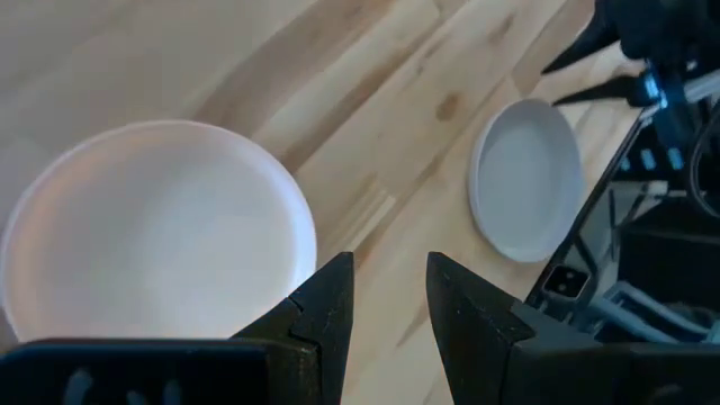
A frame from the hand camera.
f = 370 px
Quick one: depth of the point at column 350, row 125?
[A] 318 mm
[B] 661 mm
[A] 318 mm
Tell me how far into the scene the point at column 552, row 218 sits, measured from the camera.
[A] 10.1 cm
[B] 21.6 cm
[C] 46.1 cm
[C] 46.1 cm
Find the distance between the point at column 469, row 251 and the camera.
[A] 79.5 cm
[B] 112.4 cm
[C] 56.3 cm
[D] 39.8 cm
[D] 39.8 cm
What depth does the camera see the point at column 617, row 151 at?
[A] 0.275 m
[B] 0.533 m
[B] 0.533 m
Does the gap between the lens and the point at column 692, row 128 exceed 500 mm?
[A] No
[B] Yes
[A] No
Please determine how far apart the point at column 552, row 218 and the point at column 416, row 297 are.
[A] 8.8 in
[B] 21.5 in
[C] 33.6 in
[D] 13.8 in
[A] 8.8 in
